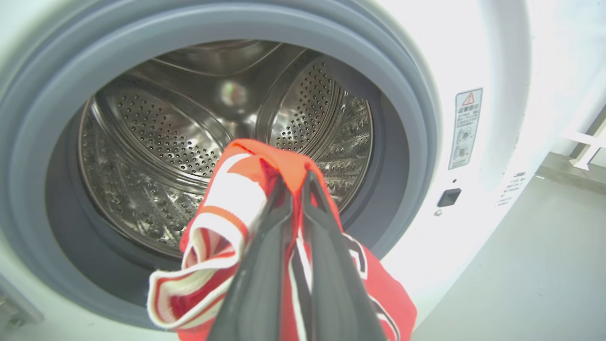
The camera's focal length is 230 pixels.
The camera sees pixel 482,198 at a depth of 0.25 m.
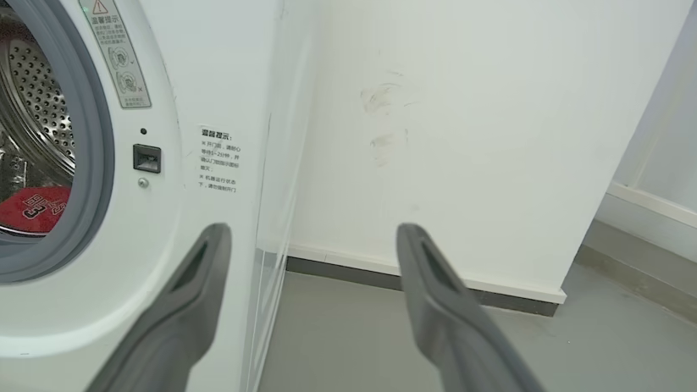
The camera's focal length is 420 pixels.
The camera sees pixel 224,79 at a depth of 0.29 m.
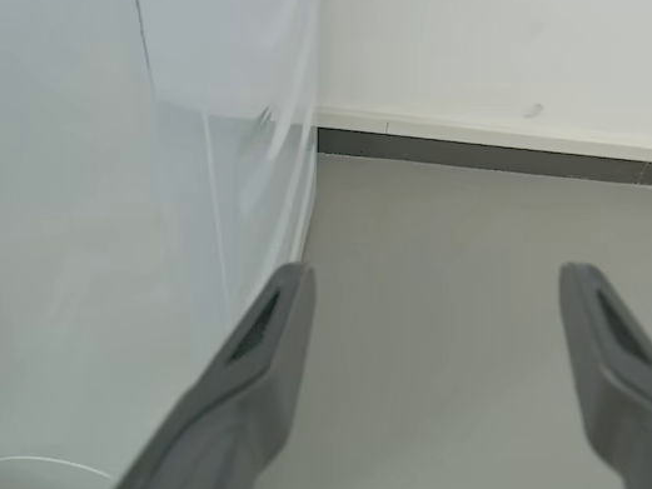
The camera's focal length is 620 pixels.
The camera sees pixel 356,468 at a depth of 0.56 m.
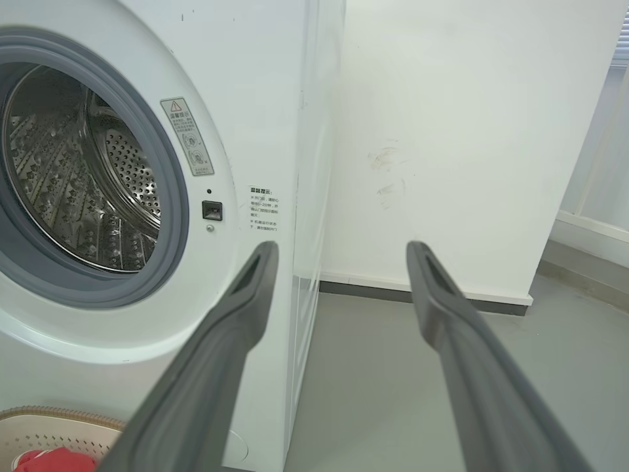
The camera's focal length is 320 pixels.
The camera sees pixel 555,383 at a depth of 0.77 m.
